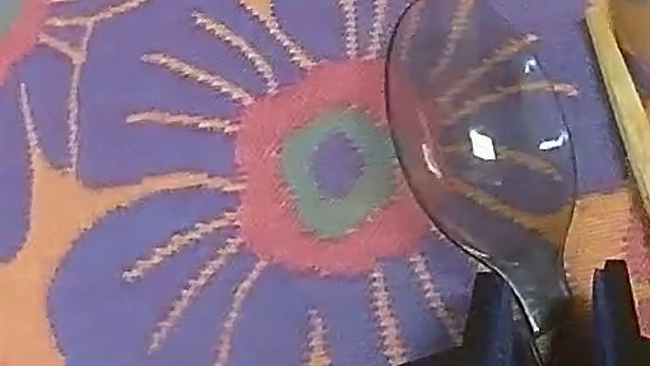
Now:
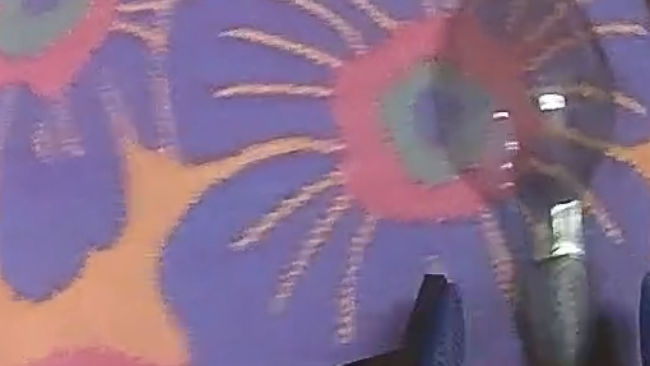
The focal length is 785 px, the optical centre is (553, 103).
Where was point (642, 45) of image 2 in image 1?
[574, 105]
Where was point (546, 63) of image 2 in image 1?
[465, 118]
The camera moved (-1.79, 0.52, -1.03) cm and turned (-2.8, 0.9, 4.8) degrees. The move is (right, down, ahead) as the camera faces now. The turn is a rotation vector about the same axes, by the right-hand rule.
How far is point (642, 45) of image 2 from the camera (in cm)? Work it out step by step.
Same point in image 1: (574, 105)
Lens distortion: small
Corrected for the turn = (574, 105) rotated by (2.8, -0.9, -4.8) degrees = (560, 65)
Parallax in x = 560 - 642 = -82 px
Pixels from centre = 560 - 553 = 7 px
Depth = (focal length · move right - pixels from centre · move ahead) / parallax = (785 · (-1.79) - 7 · (-1.03)) / (-82) = (-1405.15 - (-7.21)) / (-82) = -1397.94 / (-82) = 17.0 cm
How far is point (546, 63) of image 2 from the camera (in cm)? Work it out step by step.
Same point in image 1: (465, 118)
Lens distortion: small
Corrected for the turn = (465, 118) rotated by (2.8, -0.9, -4.8) degrees = (452, 88)
Parallax in x = 452 - 546 = -94 px
Pixels from centre = 452 - 553 = -101 px
Depth = (focal length · move right - pixels from centre · move ahead) / parallax = (785 · (-1.79) - (-101) · (-1.03)) / (-94) = (-1405.15 - 104.03) / (-94) = -1509.18 / (-94) = 16.1 cm
